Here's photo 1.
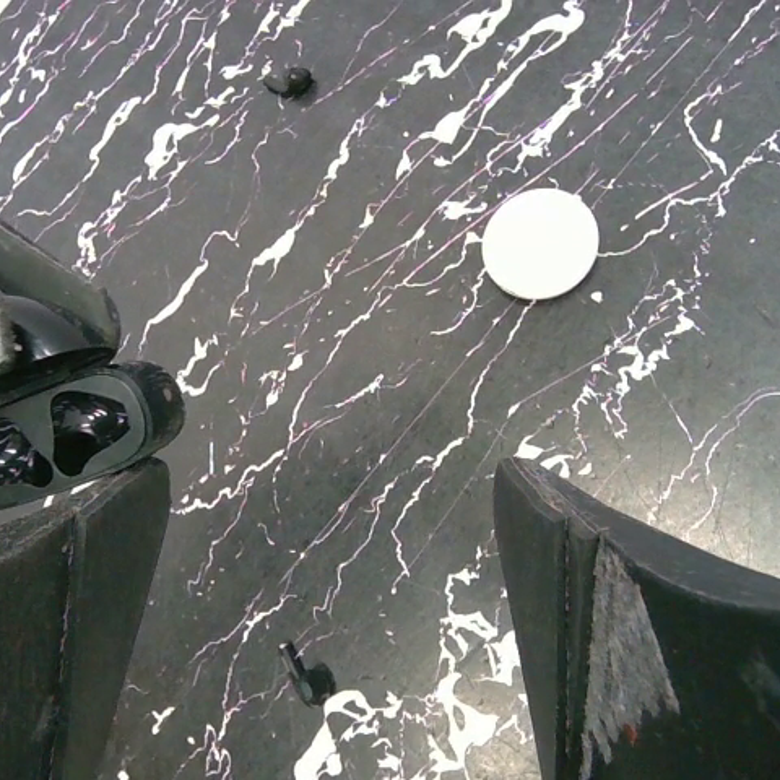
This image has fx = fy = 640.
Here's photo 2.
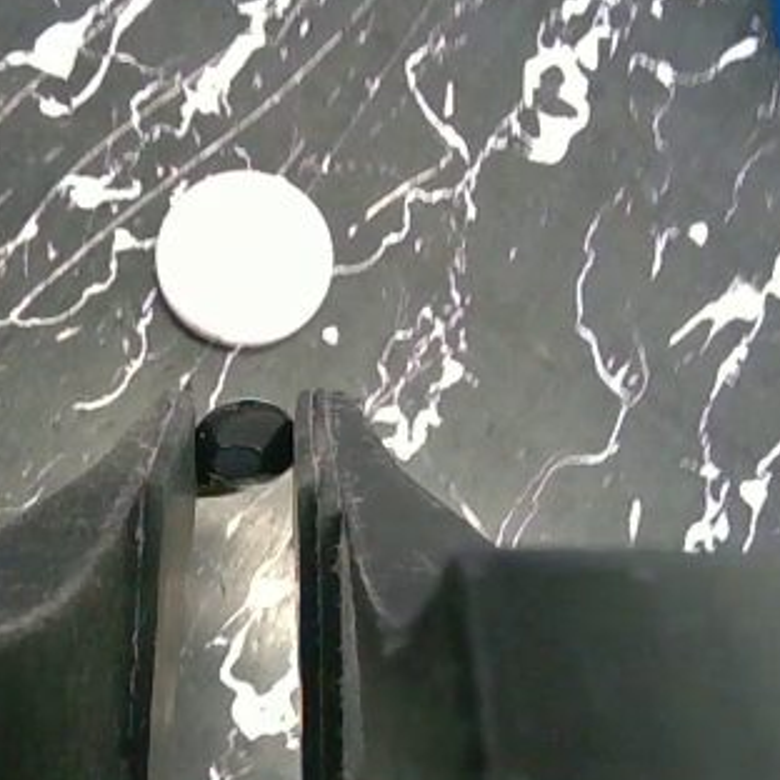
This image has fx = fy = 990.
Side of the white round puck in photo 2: left.
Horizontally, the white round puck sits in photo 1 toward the right.
